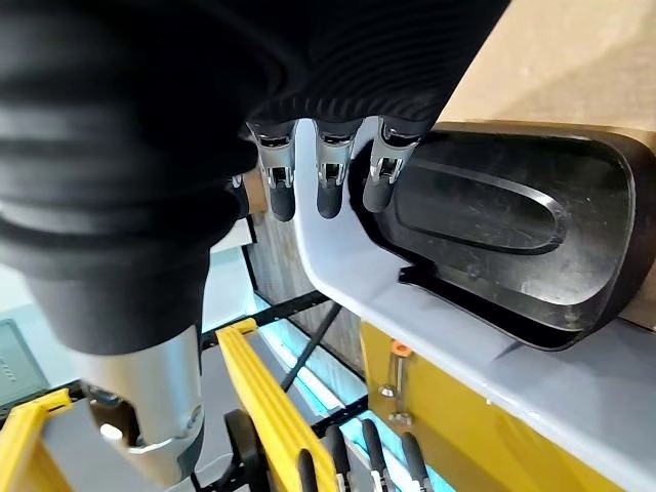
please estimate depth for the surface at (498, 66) The range from the camera to the surface at (498, 66) is 22.7 centimetres.
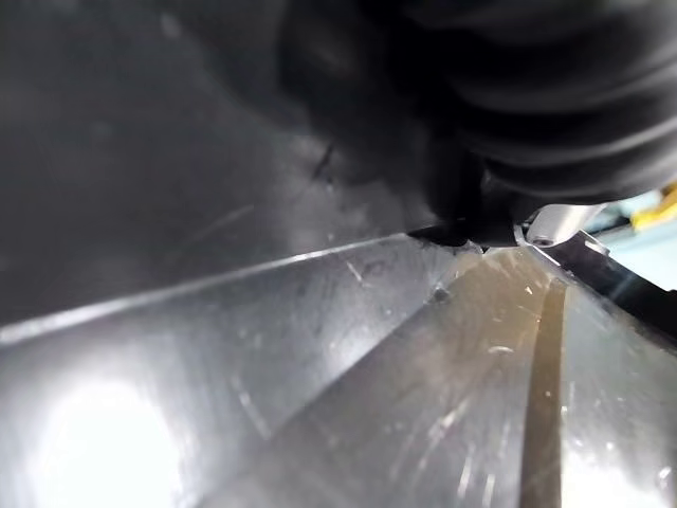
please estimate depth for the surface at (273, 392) The range from the camera to the surface at (273, 392) is 8.1 centimetres.
